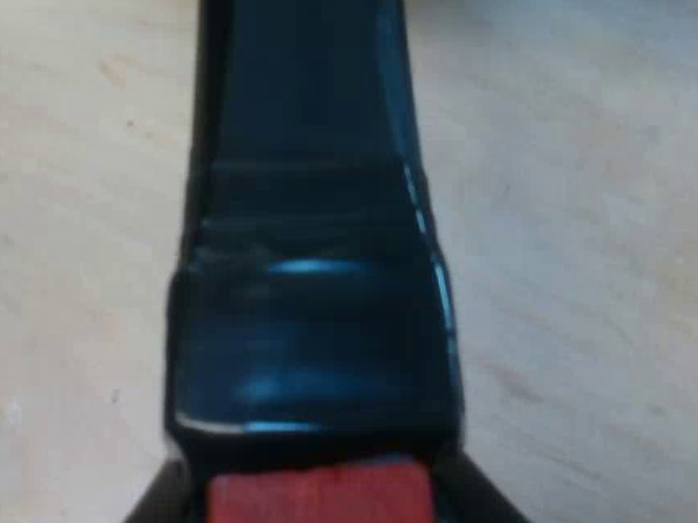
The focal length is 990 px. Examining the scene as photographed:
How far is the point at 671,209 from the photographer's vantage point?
22.9cm

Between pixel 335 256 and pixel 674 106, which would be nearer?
pixel 335 256

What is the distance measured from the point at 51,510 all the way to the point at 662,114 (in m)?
0.162

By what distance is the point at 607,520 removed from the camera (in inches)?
7.87

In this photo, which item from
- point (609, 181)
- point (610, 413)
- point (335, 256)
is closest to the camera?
point (335, 256)

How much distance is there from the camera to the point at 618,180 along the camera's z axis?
0.757 ft

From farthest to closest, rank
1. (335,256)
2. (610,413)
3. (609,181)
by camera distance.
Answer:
1. (609,181)
2. (610,413)
3. (335,256)

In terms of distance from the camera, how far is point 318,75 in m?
0.103

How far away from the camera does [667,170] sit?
23.3cm

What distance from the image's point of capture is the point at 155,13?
0.791 feet

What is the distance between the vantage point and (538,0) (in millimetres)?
249

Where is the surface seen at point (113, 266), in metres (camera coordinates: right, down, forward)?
(-0.051, 0.001, 0.214)

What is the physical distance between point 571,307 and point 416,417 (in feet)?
0.435

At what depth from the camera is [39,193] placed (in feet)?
0.721

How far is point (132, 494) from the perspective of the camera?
0.641 feet

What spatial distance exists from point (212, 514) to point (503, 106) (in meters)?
0.166

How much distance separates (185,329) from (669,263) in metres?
0.156

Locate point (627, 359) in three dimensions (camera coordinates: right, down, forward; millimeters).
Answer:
(58, 21, 214)

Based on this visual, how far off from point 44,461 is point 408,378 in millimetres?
126

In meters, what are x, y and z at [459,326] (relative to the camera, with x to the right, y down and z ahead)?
(0.023, 0.014, 0.214)

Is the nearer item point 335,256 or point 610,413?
point 335,256

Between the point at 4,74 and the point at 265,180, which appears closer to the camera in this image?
the point at 265,180

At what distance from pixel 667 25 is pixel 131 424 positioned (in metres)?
0.159
